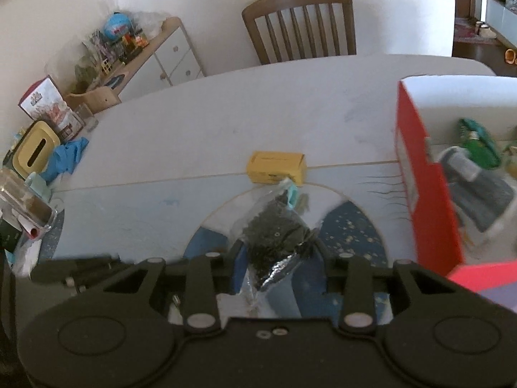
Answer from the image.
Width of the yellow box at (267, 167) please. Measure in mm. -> 39 mm
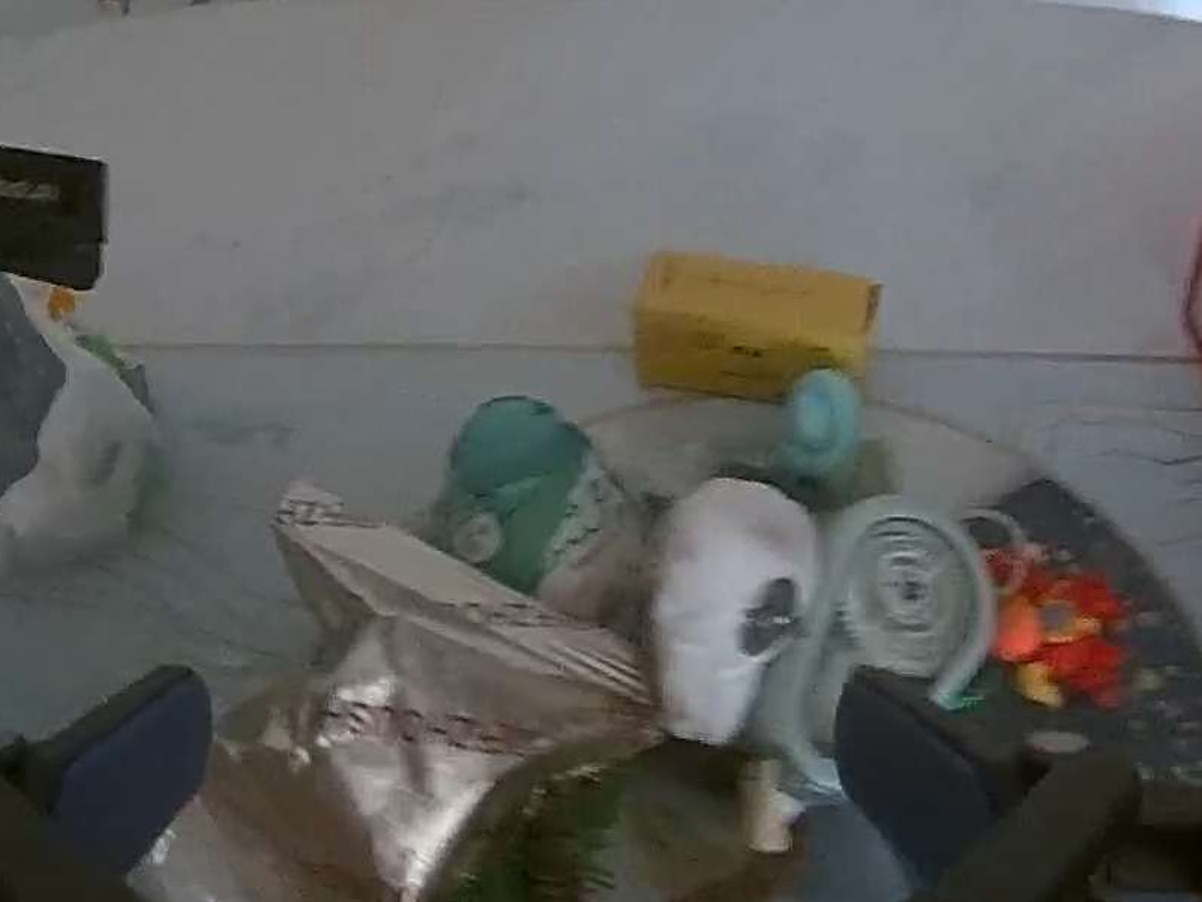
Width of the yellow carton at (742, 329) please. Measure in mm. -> 42 mm
